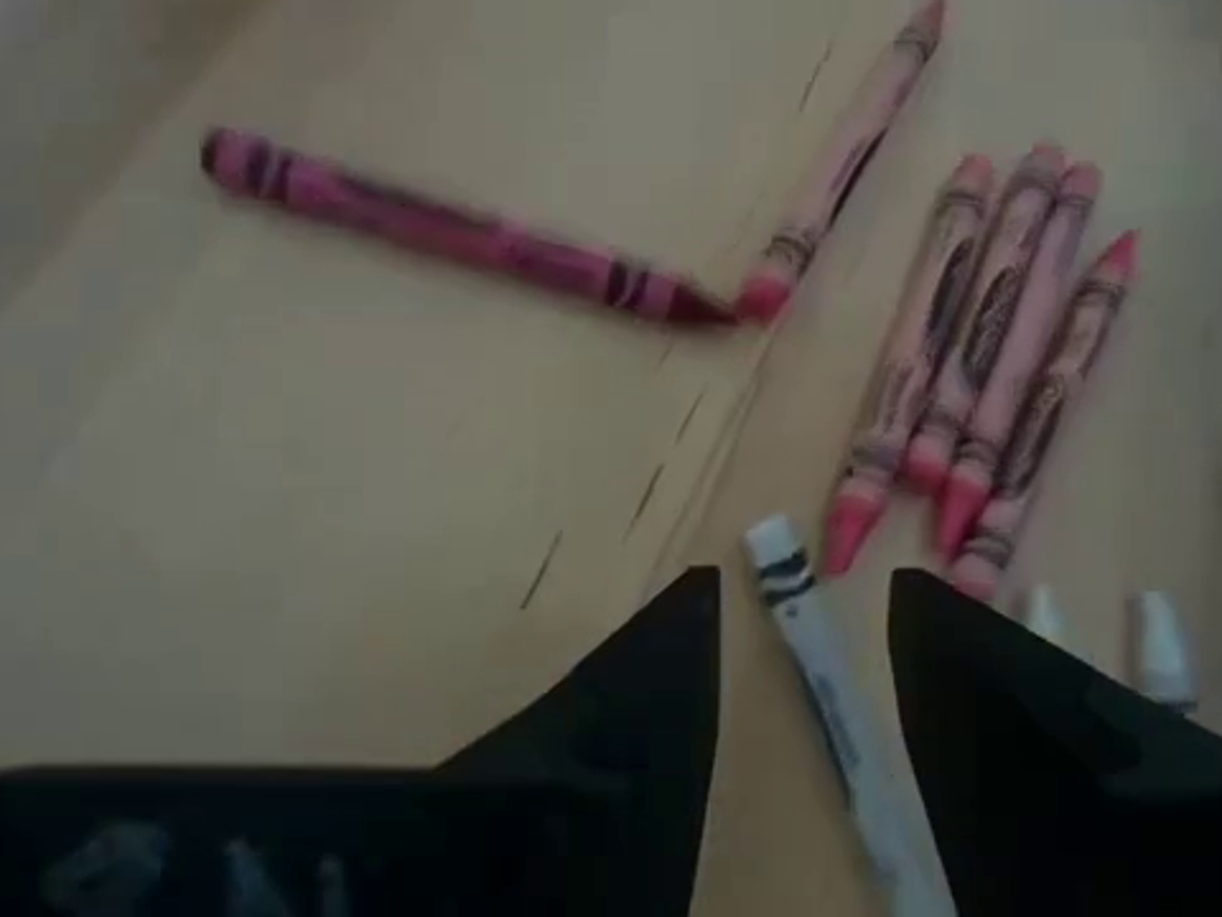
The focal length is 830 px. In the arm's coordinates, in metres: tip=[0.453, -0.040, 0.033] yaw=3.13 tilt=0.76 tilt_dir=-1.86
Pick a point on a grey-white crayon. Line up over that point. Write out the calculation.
Grey-white crayon: at (813, 673)
Where the gripper would land: (757, 642)
Offset right in the image ≈ 0.010 m
Offset up in the image ≈ -0.005 m
Image right, in the arm's axes = (cos(yaw), sin(yaw)) = (cos(3.13), sin(3.13)) = (-1.000, 0.012)
Image up, in the arm's axes = (-sin(yaw), cos(yaw)) = (-0.012, -1.000)
Move = offset right × image right + offset up × image up = 0.010 × (-1.000, 0.012) + (-0.005) × (-0.012, -1.000) = (-0.010, 0.005) m
New position = tip + move = (0.453, -0.040) + (-0.010, 0.005) = (0.443, -0.035) m
Length of the move = √((-0.010)² + 0.005²) = 0.011 m
Lined up before the move (within 0.02 m)? 0.011 < 0.02, so yes
